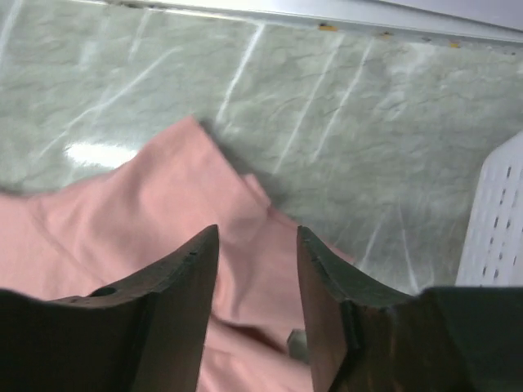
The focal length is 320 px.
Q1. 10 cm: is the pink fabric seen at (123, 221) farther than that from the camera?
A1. Yes.

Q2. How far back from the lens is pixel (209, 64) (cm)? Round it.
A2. It's roughly 19 cm from the lens.

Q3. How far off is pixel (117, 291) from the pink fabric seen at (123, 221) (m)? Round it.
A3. I'd say 0.12 m.

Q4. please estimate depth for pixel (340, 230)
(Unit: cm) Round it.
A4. Roughly 19 cm.

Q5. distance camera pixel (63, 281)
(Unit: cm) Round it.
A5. 21 cm, roughly.

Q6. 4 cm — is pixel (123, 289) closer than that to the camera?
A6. No.

